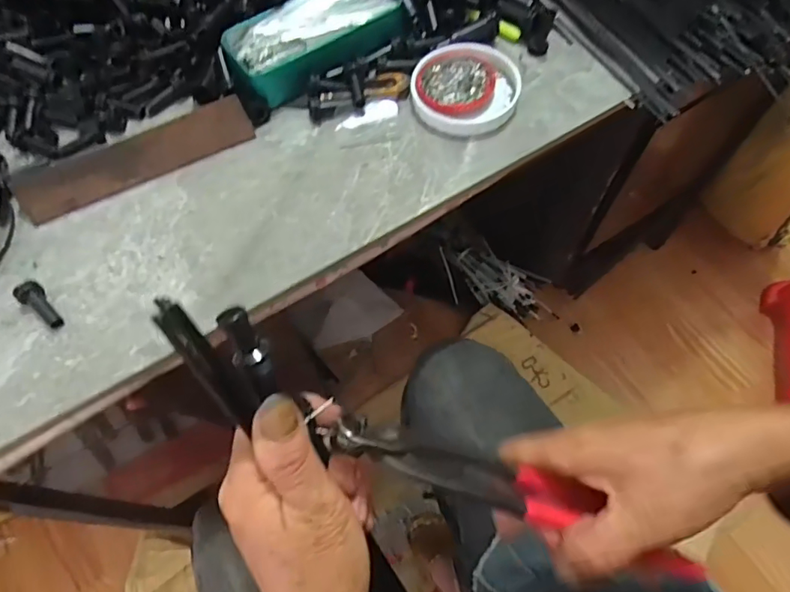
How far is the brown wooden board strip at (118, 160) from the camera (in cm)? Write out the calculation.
Edges: (18, 203), (244, 112)
True size ~ 19.1 cm
Size in pixels = sqrt((244 - 18)**2 + (203 - 112)**2) = 244 px
Focal length ~ 530 px
Depth = focal length * true size / size in pixels = 530 * 19.1 / 244 = 41.5 cm
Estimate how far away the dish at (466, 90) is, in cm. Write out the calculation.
Edges: (410, 90), (521, 90)
True size ~ 9.3 cm
Size in pixels = 521 - 410 = 111 px
Depth = focal length * true size / size in pixels = 530 * 9.3 / 111 = 44.4 cm
